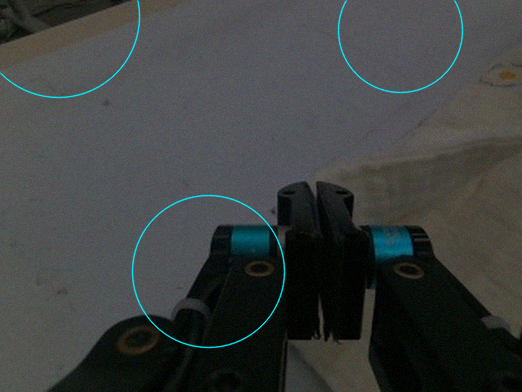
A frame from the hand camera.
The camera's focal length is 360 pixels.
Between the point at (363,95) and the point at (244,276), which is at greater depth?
point at (363,95)
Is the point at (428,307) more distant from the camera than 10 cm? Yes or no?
No.
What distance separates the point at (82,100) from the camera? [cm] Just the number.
26.8
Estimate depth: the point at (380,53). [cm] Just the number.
30.3
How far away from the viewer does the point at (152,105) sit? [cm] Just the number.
26.4
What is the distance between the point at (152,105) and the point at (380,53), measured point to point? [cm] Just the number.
19.7
